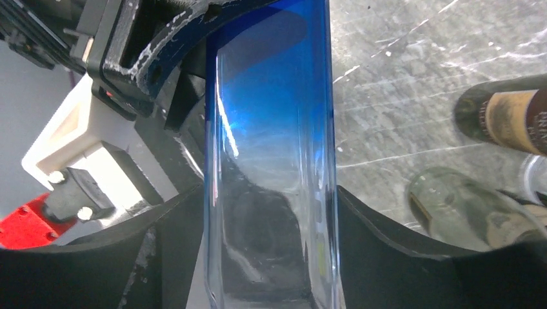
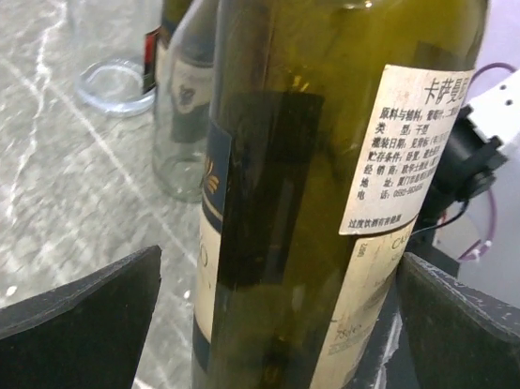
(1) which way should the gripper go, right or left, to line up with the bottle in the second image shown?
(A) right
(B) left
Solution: A
